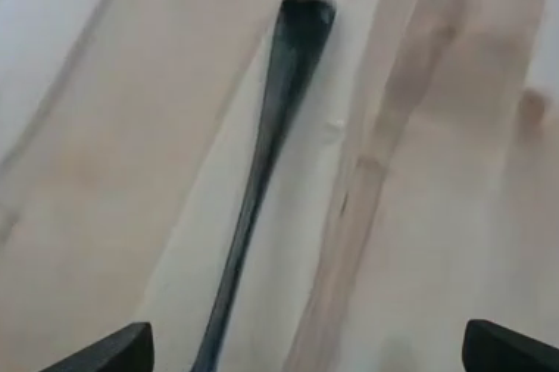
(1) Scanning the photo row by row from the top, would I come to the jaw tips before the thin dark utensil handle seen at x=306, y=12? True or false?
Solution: false
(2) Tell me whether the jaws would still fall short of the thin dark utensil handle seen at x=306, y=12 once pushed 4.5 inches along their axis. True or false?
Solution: false
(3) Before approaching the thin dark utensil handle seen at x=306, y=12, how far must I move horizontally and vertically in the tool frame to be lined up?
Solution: right by 0.1 inches, up by 3.1 inches
